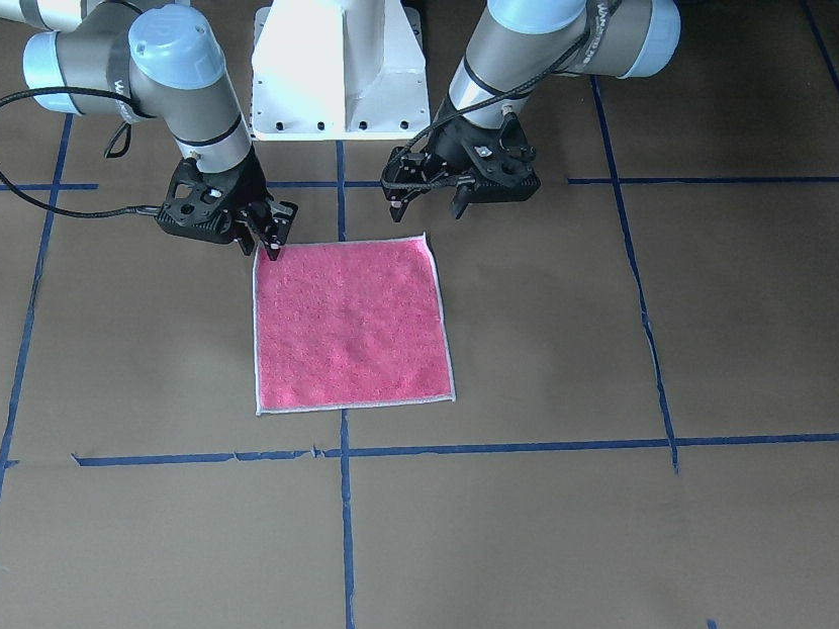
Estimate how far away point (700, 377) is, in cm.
89.5
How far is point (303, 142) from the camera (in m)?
1.024
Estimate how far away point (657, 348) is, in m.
0.914
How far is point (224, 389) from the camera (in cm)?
85.8
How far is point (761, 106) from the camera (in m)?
1.095
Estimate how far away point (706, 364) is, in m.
0.906
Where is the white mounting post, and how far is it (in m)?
(320, 69), 1.004 m
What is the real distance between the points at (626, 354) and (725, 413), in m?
0.140
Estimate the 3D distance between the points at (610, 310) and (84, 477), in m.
0.689
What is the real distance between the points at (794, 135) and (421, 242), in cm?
61.9
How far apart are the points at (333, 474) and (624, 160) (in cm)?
63.8
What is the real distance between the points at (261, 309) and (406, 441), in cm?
25.7
